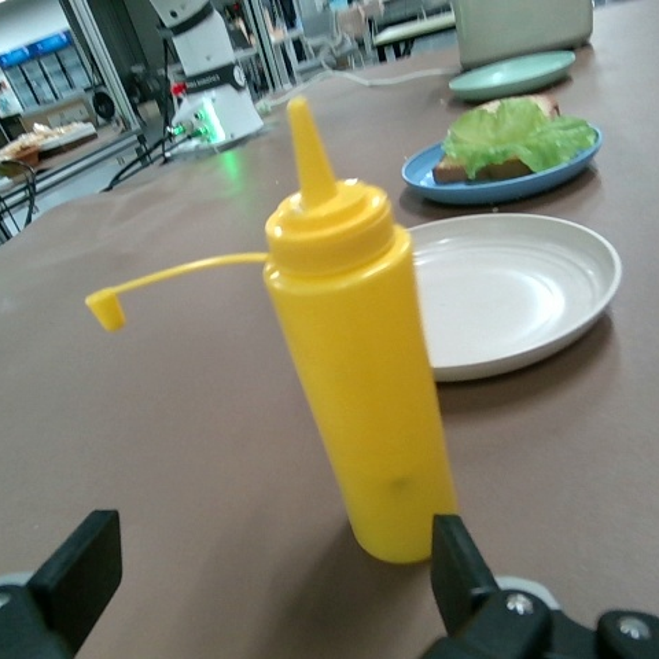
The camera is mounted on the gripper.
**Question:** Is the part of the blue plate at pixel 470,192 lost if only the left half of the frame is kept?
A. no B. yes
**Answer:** B

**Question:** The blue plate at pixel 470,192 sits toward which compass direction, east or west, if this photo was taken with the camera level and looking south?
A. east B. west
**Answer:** B

